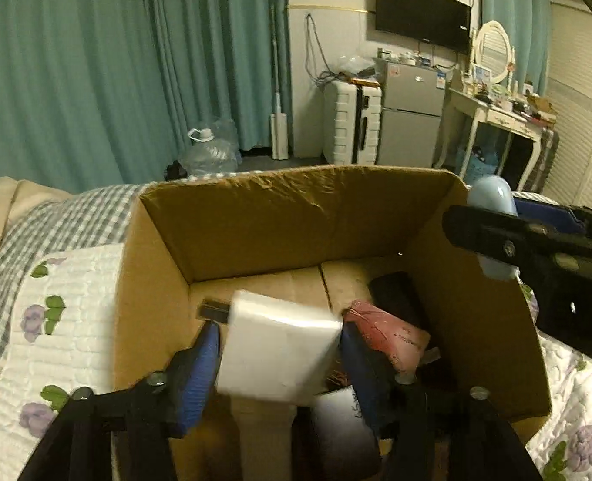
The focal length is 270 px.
depth order point x=321, y=69 vs point x=79, y=291 - farther ... Point x=321, y=69
point x=392, y=73 depth (from camera) ... 122.8 centimeters
foreground pick, point x=477, y=142 vs point x=127, y=237 ... Point x=127, y=237
depth to point x=254, y=443 ... 13.2 centimeters
line length point x=482, y=308 to point x=321, y=69 ... 187.1 centimeters
camera-to-point x=482, y=308 distance ... 15.3 centimeters
range point x=254, y=443 to point x=127, y=237 ... 14.3 centimeters
